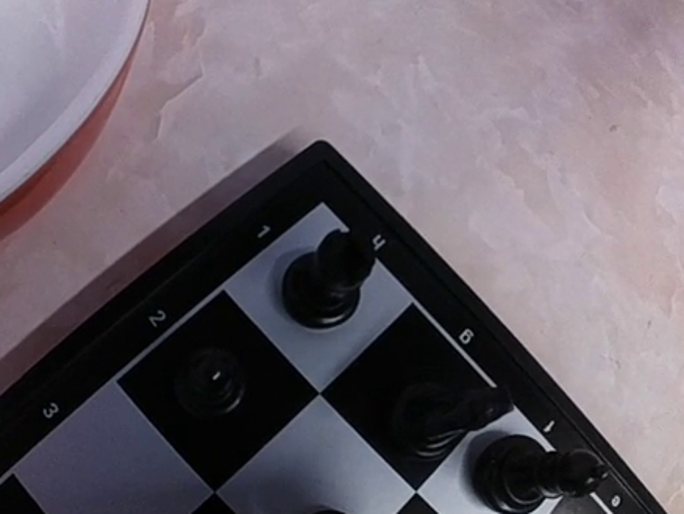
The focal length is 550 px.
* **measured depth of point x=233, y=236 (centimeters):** 12.7
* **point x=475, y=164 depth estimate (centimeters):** 17.1
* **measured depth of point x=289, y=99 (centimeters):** 16.3
